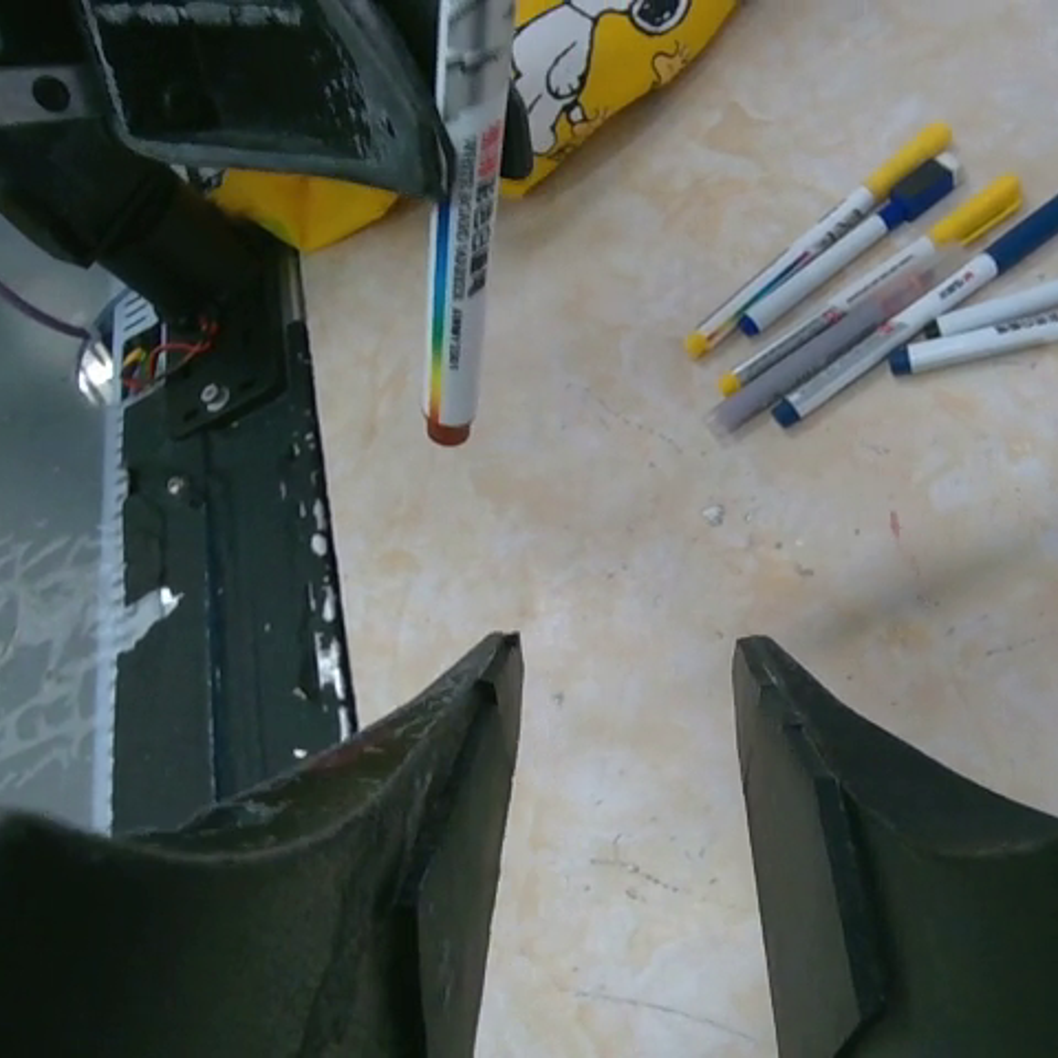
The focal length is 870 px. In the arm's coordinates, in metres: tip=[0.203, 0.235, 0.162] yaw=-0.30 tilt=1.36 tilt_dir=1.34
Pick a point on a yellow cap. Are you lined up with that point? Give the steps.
Yellow cap: at (988, 208)
Spot straight below the gripper: (789, 805)
Offset right in the image ≈ 0.099 m
Offset up in the image ≈ 0.215 m
Image right, in the arm's axes = (cos(yaw), sin(yaw)) = (cos(-0.30), sin(-0.30)) = (0.955, -0.296)
Image up, in the arm's axes = (-sin(yaw), cos(yaw)) = (0.296, 0.955)
Move = offset right × image right + offset up × image up = 0.099 × (0.955, -0.296) + 0.215 × (0.296, 0.955) = (0.158, 0.176) m
New position = tip + move = (0.203, 0.235) + (0.158, 0.176) = (0.361, 0.411) m
Distance to move = √(0.158² + 0.176²) = 0.237 m
Lined up (within 0.02 m)? 0.237 ≥ 0.02, so no
